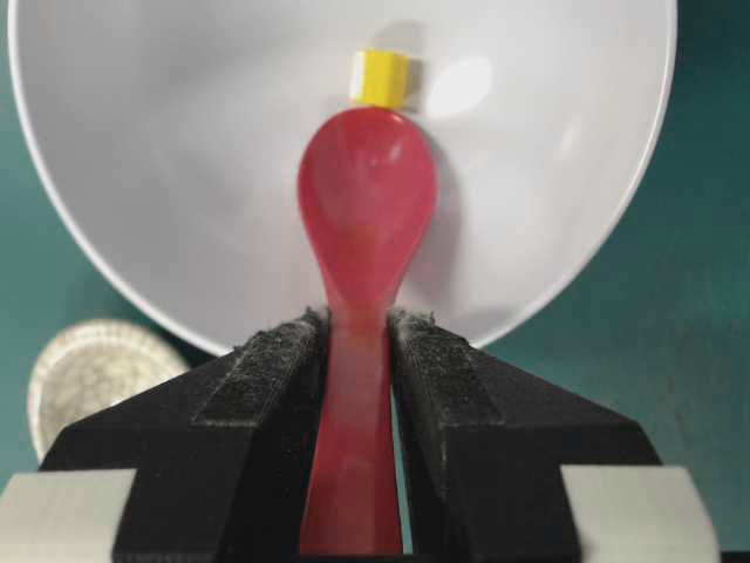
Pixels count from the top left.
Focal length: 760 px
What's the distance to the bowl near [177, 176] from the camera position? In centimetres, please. It's 22 centimetres away.
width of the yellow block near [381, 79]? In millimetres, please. It measures about 17 millimetres.
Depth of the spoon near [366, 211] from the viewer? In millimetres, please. The spoon near [366, 211] sits about 206 millimetres away.
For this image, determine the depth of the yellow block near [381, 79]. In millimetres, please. 215 millimetres or so.
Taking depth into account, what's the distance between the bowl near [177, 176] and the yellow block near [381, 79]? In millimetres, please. Close to 64 millimetres.
